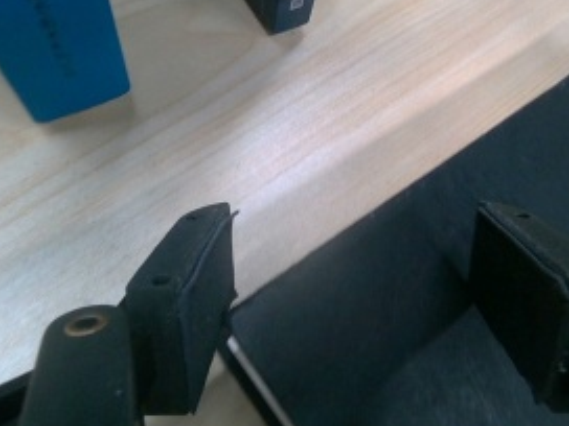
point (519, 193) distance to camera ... 11.6 cm
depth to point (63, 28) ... 10.3 cm
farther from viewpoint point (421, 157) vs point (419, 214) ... Point (421, 157)
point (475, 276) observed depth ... 9.5 cm
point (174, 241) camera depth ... 8.3 cm
